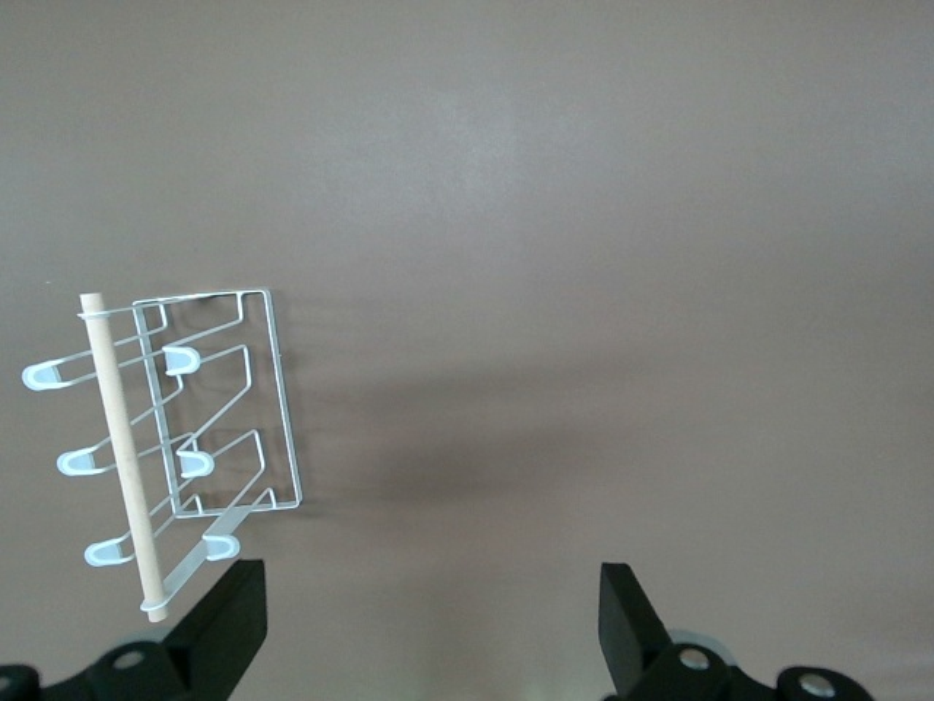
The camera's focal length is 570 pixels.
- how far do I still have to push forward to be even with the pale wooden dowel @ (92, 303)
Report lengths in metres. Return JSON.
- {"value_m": 0.228}
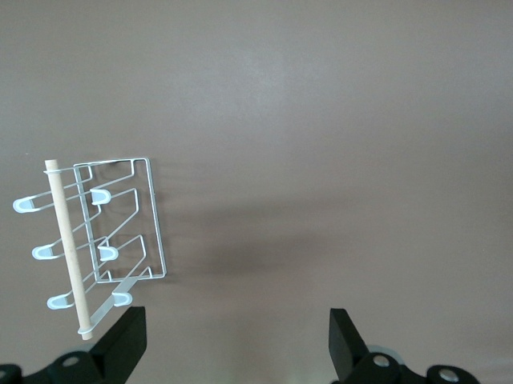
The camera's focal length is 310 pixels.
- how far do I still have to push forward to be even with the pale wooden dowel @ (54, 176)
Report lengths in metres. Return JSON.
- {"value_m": 0.232}
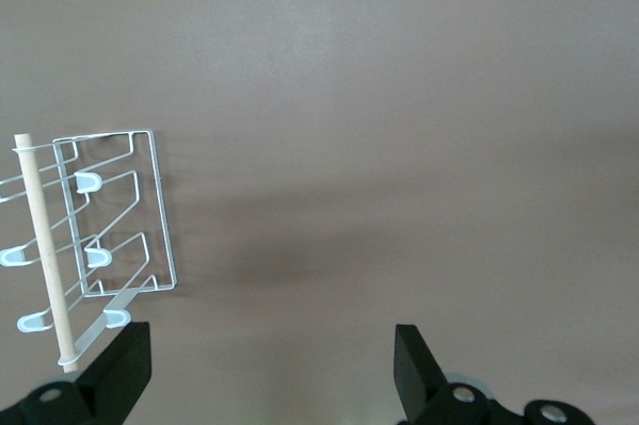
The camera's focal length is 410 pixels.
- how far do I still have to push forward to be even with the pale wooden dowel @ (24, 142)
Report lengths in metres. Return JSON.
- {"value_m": 0.230}
